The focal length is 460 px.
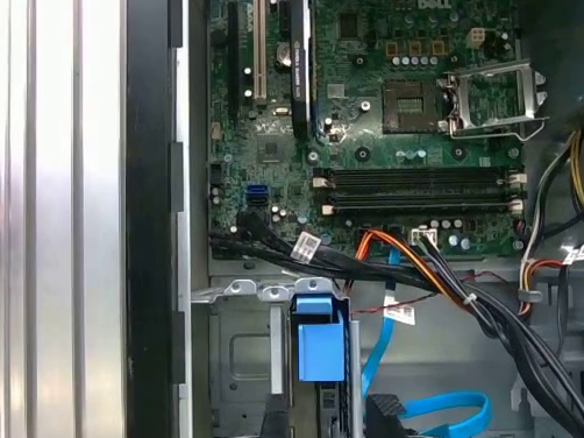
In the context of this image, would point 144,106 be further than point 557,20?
No

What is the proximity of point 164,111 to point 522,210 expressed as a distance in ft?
0.919

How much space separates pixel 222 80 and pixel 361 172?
5.17 inches

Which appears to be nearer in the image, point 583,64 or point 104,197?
point 583,64

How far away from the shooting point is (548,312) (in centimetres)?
30.6

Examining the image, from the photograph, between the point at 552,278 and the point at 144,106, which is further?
the point at 552,278

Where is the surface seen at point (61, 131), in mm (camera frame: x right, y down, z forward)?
(-194, -74, 392)

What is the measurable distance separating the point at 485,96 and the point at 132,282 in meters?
0.301

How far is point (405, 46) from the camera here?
0.369 meters

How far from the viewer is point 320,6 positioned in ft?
1.231

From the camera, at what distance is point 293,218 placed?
0.357m

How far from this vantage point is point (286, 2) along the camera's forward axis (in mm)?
366

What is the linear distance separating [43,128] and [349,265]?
286 millimetres

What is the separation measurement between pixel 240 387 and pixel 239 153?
18.5cm

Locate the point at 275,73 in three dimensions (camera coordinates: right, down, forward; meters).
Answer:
(-0.013, -0.114, 0.368)

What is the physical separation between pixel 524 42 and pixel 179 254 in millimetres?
321

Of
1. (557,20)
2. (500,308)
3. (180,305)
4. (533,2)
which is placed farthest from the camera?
(533,2)

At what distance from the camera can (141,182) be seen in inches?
8.05

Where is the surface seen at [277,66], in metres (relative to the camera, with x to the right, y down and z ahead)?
(-0.011, -0.118, 0.364)

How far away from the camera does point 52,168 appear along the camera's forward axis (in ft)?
1.275

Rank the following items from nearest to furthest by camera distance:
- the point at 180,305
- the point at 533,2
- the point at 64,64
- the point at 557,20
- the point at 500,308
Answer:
the point at 180,305 → the point at 500,308 → the point at 557,20 → the point at 533,2 → the point at 64,64

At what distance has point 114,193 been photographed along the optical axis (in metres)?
0.385

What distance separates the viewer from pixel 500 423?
1.171 feet
